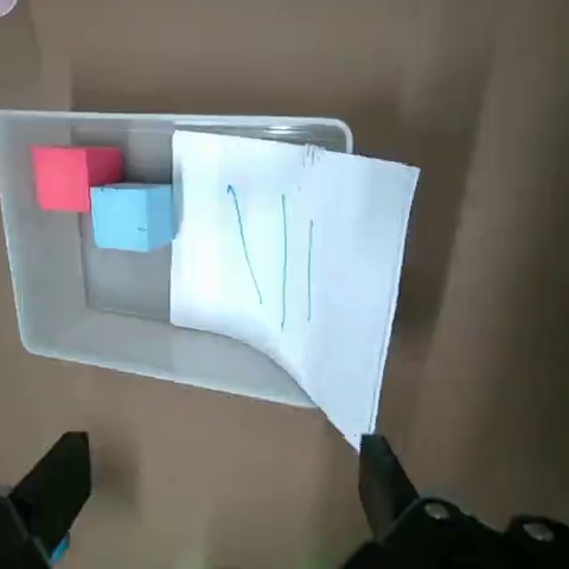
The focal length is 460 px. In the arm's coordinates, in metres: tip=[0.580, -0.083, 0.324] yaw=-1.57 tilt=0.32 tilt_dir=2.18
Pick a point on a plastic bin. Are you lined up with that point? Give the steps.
Plastic bin: at (50, 286)
Going straight down, the gripper lands at: (325, 265)
Error right in the image ≈ -0.301 m
Error up in the image ≈ -0.050 m
Image right, in the arm's axes = (cos(yaw), sin(yaw)) = (cos(-1.57), sin(-1.57)) = (0.001, -1.000)
Image up, in the arm's axes = (-sin(yaw), cos(yaw)) = (1.000, 0.001)
Move = error right × image right + error up × image up = -0.301 × (0.001, -1.000) + (-0.050) × (1.000, 0.001) = (-0.050, 0.301) m
New position = tip + move = (0.580, -0.083) + (-0.050, 0.301) = (0.530, 0.218) m
Distance to move = √((-0.050)² + 0.301²) = 0.305 m
Lined up (within 0.02 m)? 0.305 ≥ 0.02, so no
